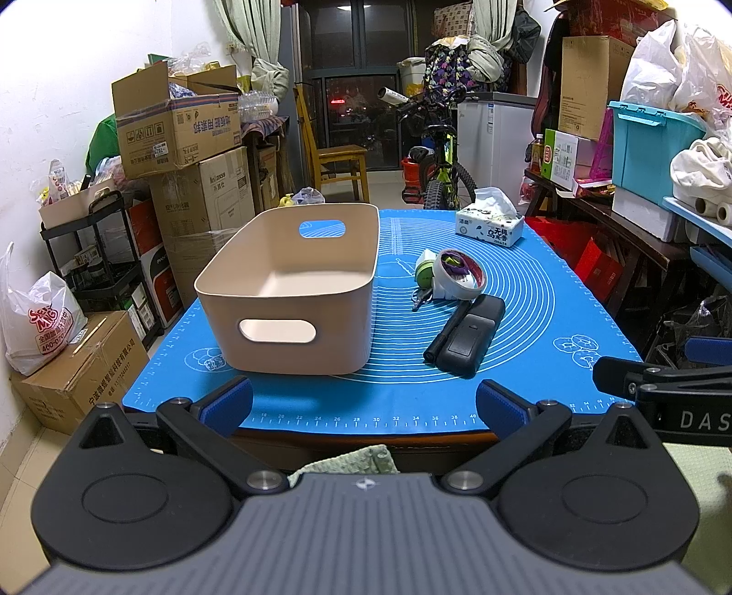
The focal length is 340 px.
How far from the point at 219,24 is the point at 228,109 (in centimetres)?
118.0

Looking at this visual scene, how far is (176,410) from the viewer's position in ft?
0.268

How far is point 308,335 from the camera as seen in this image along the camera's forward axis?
43.9cm

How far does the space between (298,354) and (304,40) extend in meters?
2.906

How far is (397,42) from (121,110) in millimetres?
2812

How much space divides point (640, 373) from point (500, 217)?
0.603 meters

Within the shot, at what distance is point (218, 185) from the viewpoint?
110.6 cm

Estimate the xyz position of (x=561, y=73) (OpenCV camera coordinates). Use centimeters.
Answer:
(77.9, -89.9, 97.8)

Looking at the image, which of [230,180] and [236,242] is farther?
[230,180]

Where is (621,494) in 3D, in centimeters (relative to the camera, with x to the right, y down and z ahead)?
(4.9, 3.8, 4.4)

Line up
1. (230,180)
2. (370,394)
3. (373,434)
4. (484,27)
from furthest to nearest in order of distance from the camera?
(484,27), (230,180), (370,394), (373,434)

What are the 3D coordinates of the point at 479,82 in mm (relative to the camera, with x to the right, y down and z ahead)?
(719, -1380, 1772)

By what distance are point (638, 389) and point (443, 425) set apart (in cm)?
22.8

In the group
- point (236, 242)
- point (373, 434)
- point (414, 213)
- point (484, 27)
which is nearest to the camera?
point (373, 434)

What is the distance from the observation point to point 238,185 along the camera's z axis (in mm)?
1254

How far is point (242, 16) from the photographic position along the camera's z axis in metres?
1.443

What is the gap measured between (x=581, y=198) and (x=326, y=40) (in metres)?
2.852

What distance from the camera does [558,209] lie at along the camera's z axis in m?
1.329

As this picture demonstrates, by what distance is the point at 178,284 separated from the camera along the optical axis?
1238mm

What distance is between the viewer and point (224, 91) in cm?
112.3

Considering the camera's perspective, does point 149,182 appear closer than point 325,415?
No

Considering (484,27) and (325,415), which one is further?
(484,27)

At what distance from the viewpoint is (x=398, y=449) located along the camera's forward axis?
0.309 meters
